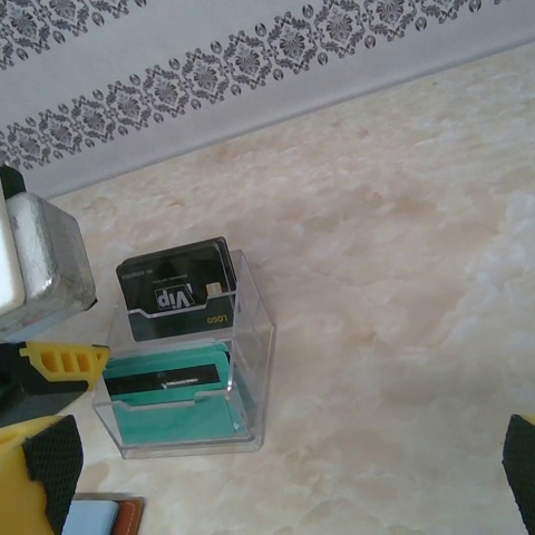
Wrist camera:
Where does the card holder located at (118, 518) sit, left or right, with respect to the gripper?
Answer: Left.
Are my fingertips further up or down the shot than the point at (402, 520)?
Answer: Up.
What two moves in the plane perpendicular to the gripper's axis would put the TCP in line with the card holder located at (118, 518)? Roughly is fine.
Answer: 0.11 m left and 0.18 m down.
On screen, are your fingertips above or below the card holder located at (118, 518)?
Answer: Above.
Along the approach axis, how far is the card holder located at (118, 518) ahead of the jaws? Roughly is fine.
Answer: 0.10 m.
